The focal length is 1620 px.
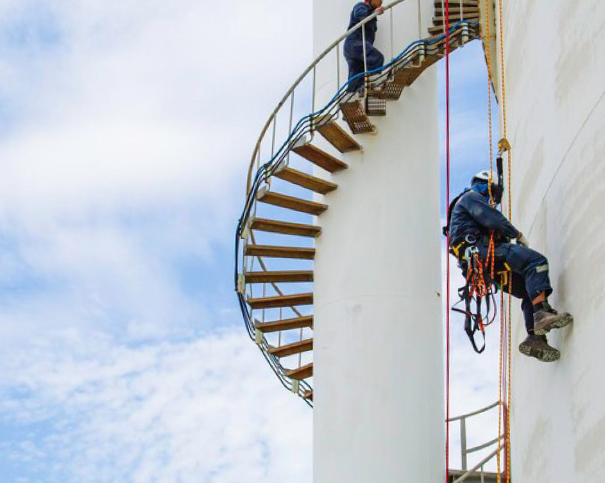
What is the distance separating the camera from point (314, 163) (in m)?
23.3

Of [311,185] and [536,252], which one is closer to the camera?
[536,252]

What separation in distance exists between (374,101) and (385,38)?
115cm

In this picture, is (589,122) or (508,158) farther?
(508,158)

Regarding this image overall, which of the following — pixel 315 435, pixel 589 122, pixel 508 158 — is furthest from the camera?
pixel 315 435

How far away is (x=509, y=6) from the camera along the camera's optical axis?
15.8 m

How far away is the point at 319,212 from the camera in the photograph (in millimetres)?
23402

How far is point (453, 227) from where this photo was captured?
1369 cm

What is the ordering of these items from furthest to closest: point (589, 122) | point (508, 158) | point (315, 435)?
point (315, 435)
point (508, 158)
point (589, 122)

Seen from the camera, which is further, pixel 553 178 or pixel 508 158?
pixel 508 158

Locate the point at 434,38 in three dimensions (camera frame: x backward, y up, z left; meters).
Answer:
(-23.29, 2.93, -1.91)

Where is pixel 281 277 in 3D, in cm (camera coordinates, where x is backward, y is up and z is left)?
(-2382, -52, 31)

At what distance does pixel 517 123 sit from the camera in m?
14.9

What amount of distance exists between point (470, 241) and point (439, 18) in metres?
10.9

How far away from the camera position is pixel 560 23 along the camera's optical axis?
13181mm

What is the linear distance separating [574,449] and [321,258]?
1148 centimetres

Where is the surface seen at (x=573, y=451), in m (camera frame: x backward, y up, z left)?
(-12.03, -1.57, -2.01)

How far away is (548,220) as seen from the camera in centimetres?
1318

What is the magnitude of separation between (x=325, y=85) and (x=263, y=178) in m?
1.67

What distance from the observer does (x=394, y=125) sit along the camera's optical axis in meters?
23.4

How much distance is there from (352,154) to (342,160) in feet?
0.56

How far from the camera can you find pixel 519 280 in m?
13.2

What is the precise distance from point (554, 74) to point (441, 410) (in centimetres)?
982
